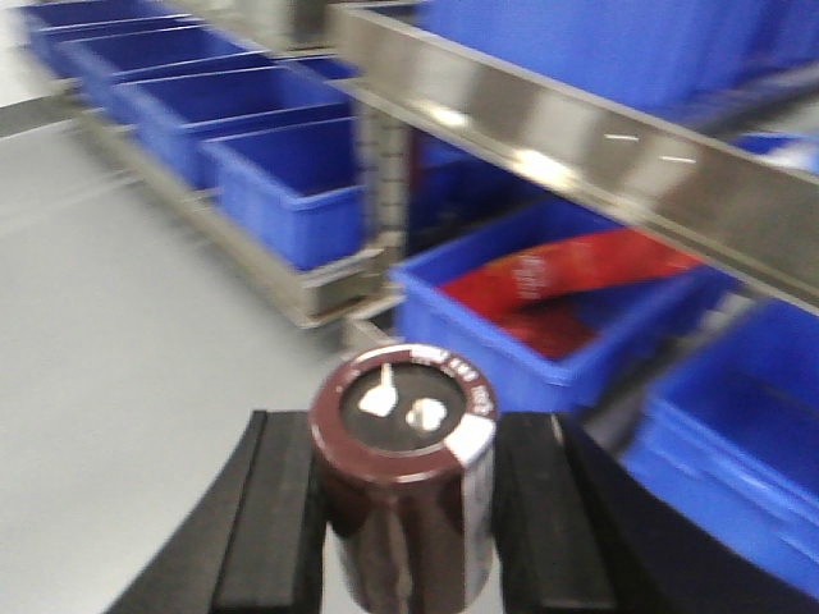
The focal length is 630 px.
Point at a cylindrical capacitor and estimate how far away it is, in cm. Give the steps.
Location: (402, 418)
Endpoints: (323, 479), (492, 479)
Span in pixels = 492 - 323 = 169 px
Physical span: about 2.8 cm
Depth = focal length * physical span / span in pixels = 630 * 2.8 / 169 = 10.4 cm
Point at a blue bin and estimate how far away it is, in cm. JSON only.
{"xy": [740, 457], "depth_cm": 77.6}
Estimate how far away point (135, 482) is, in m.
1.230
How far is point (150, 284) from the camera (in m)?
1.701
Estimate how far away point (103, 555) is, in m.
1.126
